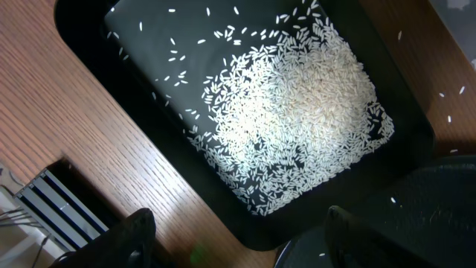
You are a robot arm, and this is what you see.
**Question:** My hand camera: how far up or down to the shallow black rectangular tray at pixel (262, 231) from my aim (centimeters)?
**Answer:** down: 12.5

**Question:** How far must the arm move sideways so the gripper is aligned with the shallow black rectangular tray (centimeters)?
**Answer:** right: 2.4

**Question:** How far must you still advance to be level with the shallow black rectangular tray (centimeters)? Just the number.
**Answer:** 10.7

